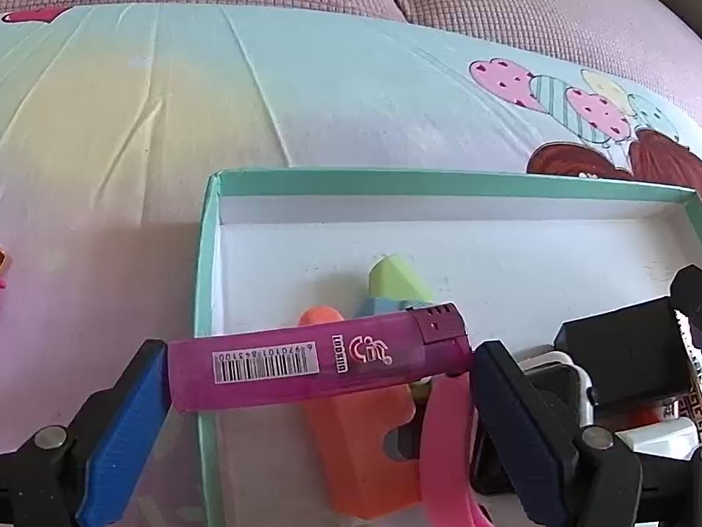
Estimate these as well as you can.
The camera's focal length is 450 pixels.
Question: how far apart the magenta lighter @ (295, 364) and the cartoon-print cloth @ (79, 132)
[inches] Use a full sentence.
Answer: The real-world distance between the magenta lighter @ (295, 364) and the cartoon-print cloth @ (79, 132) is approximately 6.1 inches.

Question: the magenta lighter @ (295, 364) broader than 0.3 inches
True or false?
Answer: True.

